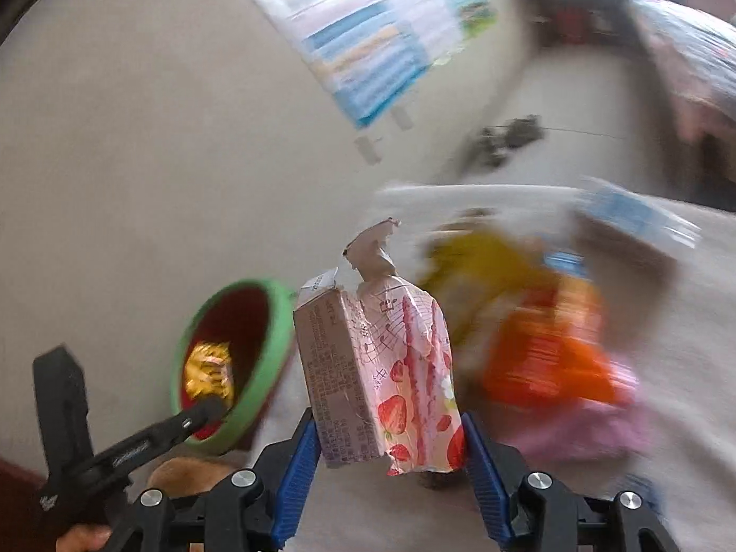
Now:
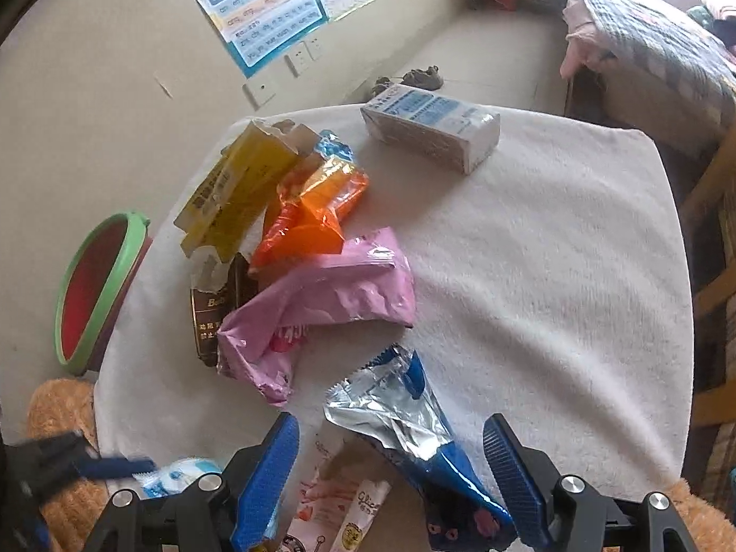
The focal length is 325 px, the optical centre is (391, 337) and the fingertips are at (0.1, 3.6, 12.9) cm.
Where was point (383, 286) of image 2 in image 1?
[634, 423]
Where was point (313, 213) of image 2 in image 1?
[588, 358]
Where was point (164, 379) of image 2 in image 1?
[352, 488]
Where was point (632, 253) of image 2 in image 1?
out of view
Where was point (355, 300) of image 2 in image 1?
[607, 435]
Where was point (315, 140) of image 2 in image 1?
[543, 252]
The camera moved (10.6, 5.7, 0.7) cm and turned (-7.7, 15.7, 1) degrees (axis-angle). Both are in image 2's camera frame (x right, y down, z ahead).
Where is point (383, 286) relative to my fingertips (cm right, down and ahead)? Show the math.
Same point in image 1: (634, 423)
Lens distortion: too large to triangulate
Depth by eye ~ 18.9 cm
Right of the camera = (x - centre x) * depth / focal length = (383 - 391) * 18.9 / 325 = -0.5 cm
Down from the camera = (y - centre y) * depth / focal length = (286 - 337) * 18.9 / 325 = -3.0 cm
Offset = (right, down, depth) - fingertips = (-0.5, -3.0, 18.9) - (0.1, 3.6, 12.9) = (-0.6, -6.6, 6.0) cm
If I closed now, would that point be between the fingertips? no
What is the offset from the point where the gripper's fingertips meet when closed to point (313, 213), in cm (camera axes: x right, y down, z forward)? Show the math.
Same point in image 1: (588, 358)
Lens distortion: too large to triangulate
Depth by eye ~ 17.6 cm
Right of the camera ~ -4.6 cm
Down from the camera ~ -7.3 cm
Offset = (right, down, depth) - fingertips = (-4.6, -7.3, 17.6) - (0.1, 3.6, 12.9) = (-4.7, -10.9, 4.7) cm
If I closed now, would that point be between the fingertips? no
